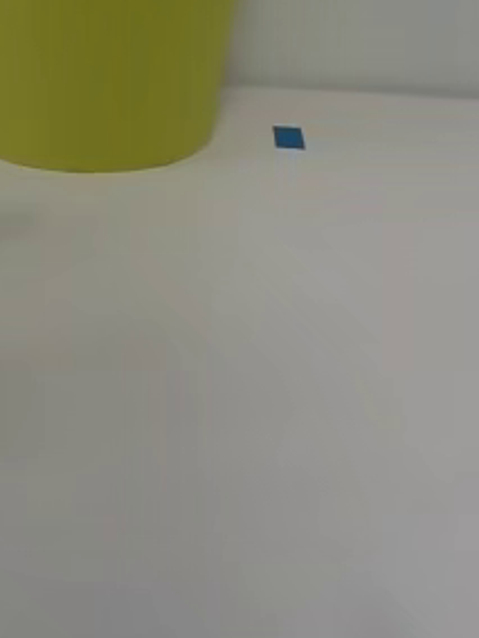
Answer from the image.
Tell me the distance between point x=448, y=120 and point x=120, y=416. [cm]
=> ~39.5 cm
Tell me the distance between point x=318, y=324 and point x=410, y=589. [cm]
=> ~13.9 cm
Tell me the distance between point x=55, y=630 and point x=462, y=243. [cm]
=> ~29.8 cm
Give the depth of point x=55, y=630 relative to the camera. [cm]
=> That's 24.4 cm.
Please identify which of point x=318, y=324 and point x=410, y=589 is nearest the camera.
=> Point x=410, y=589 is the nearer one.
